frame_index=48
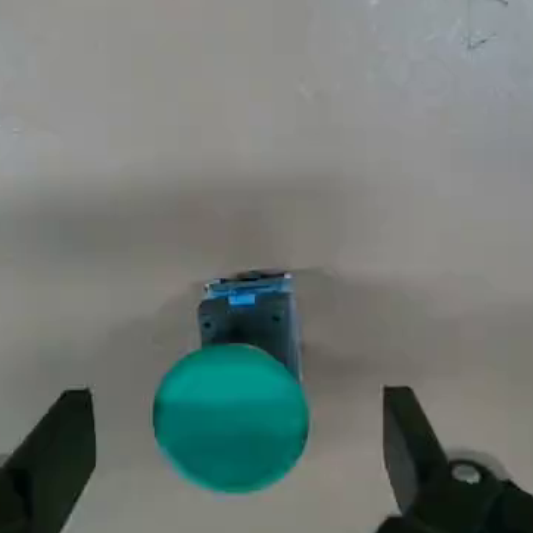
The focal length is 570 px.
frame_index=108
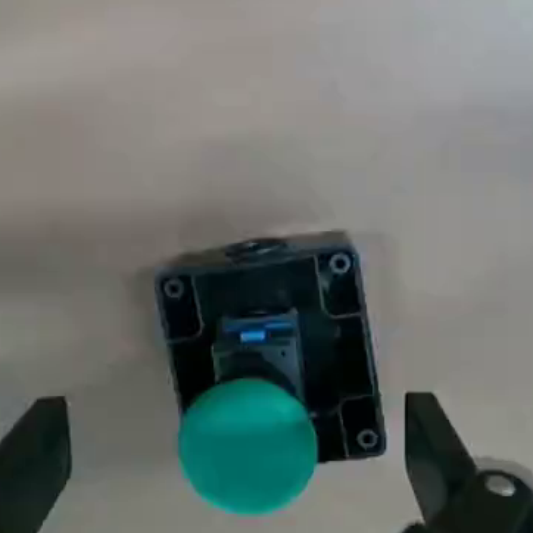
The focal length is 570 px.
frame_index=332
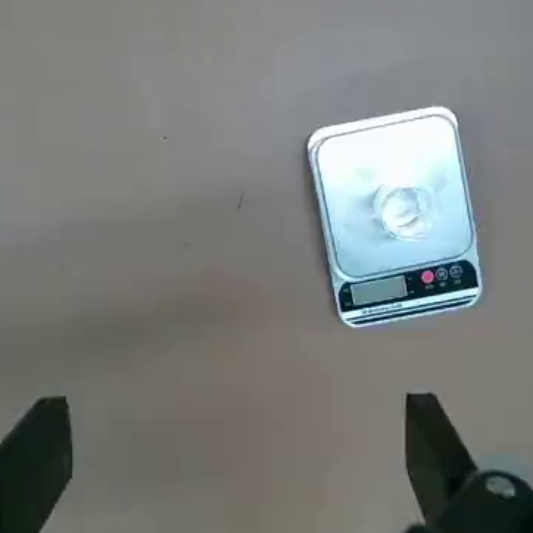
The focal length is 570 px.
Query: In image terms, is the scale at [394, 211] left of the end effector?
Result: no
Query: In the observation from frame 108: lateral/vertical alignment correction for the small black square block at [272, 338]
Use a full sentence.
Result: The lateral and vertical move bringing the gripper in line with the small black square block at [272, 338] is 0.007m right and 0.003m up.
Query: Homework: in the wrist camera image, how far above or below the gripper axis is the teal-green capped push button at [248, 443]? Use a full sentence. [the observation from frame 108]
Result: The tool-frame vertical offset from the gripper line to the teal-green capped push button at [248, 443] comes out to 0.016m down.
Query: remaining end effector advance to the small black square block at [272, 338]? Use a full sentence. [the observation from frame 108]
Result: Projected onto the approach axis, the distance from the fingertips to the small black square block at [272, 338] comes to 0.037m.
